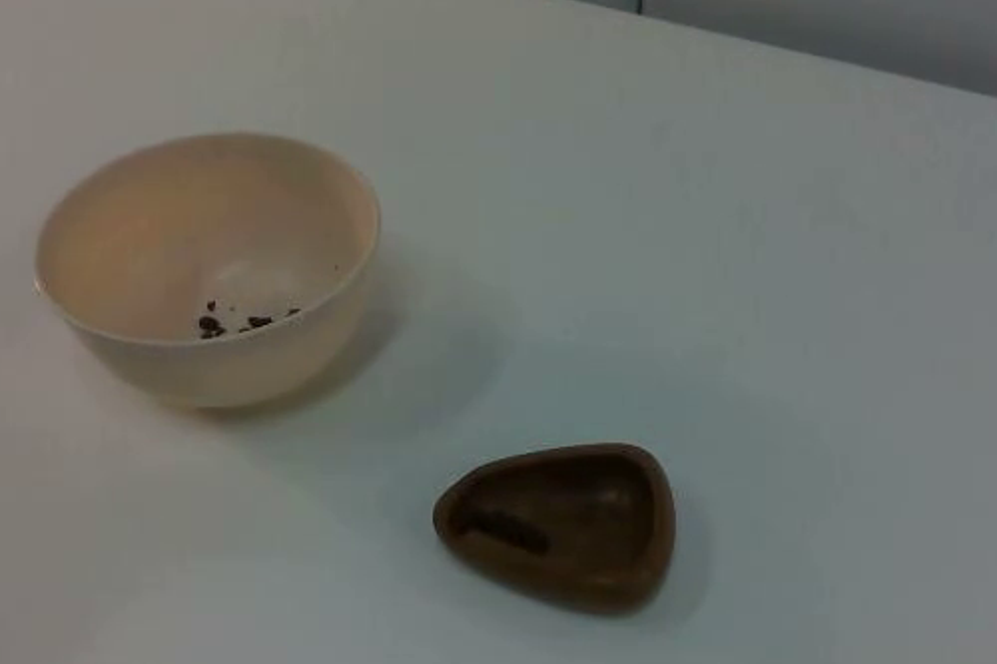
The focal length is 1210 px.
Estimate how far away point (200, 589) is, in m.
0.48
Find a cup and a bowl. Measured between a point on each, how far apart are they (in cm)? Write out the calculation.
Cup: pixel (591, 517), depth ≈ 49.3 cm
Bowl: pixel (202, 224), depth ≈ 58.2 cm
Gap in the image plane ≈ 22.6 cm
Depth gap = 58.2 - 49.3 = 8.9 cm
Straight-line distance = √(gap in the image plane² + depth gap²) = √(22.6² + 8.9²) = 24.3 cm
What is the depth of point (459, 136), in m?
0.69
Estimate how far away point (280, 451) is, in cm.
53.2
